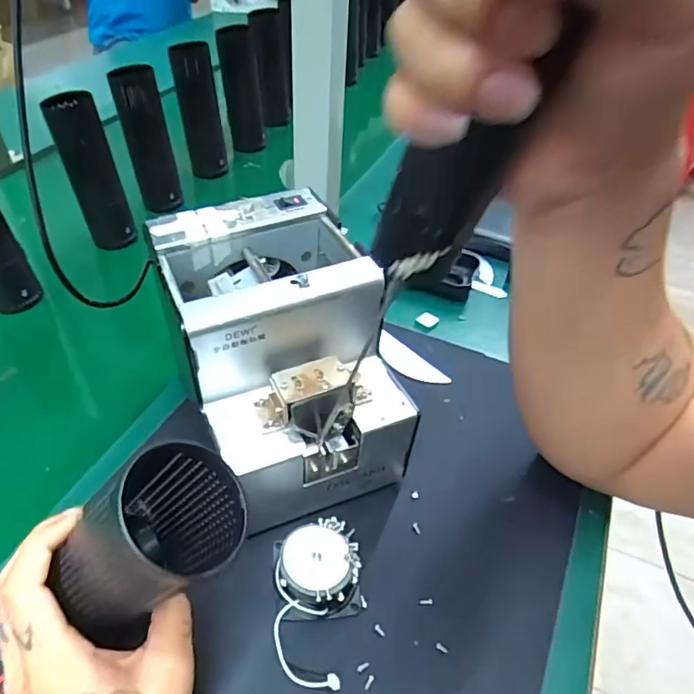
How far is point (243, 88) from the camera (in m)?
0.767
